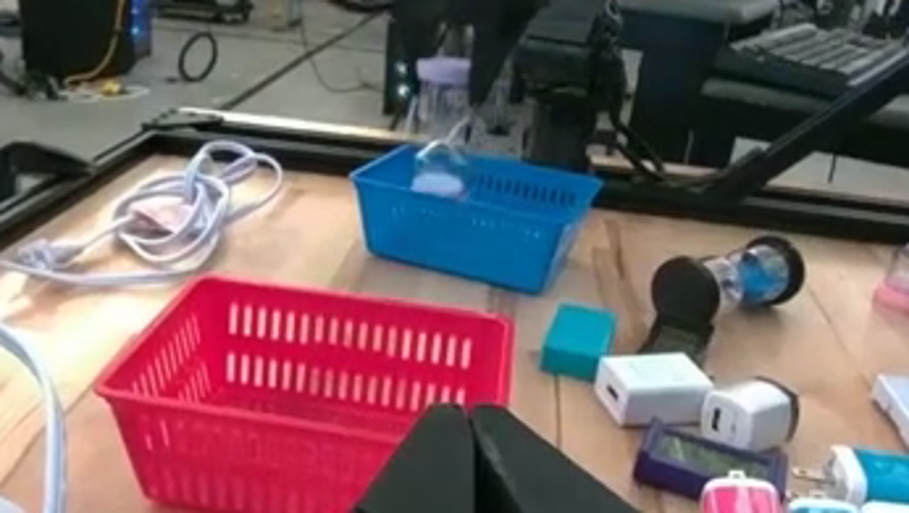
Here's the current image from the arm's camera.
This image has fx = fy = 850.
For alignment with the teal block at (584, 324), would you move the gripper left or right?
Right.
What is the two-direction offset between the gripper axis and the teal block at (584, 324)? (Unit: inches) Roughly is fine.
Right: 4 in and down: 5 in.
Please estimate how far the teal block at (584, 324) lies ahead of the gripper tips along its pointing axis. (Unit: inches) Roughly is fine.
14 in.
